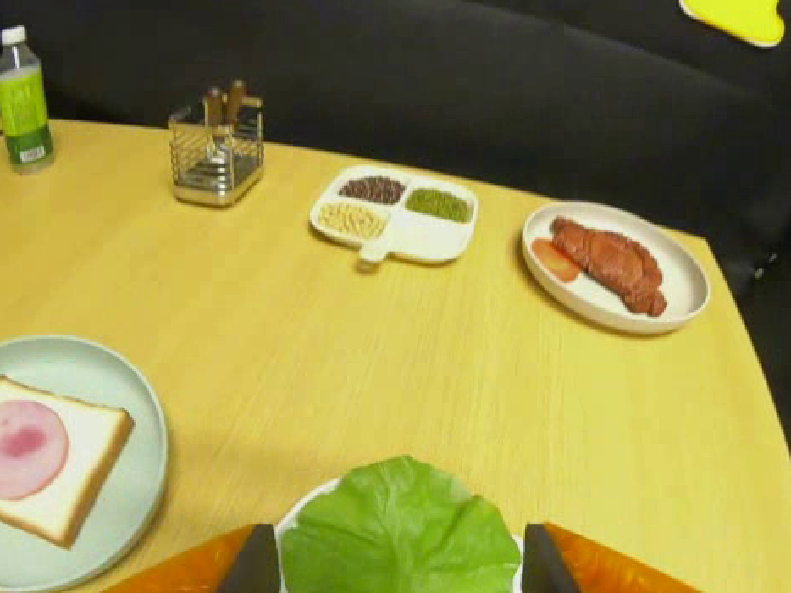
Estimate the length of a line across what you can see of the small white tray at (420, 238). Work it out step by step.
Physical size ≈ 15.9 cm
Edges: (317, 200), (470, 238)
Apparent size = √((470 - 317)² + (238 - 200)²) = 158 px
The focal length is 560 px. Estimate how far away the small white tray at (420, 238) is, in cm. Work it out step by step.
Distance from the camera = focal length · physical size / apparent size = 560 · 15.9 / 158 = 56.4 cm
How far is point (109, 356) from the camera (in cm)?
33.8
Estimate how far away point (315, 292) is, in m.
0.47
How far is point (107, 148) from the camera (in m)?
0.62
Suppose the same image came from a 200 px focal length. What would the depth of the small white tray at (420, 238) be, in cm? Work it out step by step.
Distance from the camera = focal length · physical size / apparent size = 200 · 15.9 / 158 = 20.1 cm
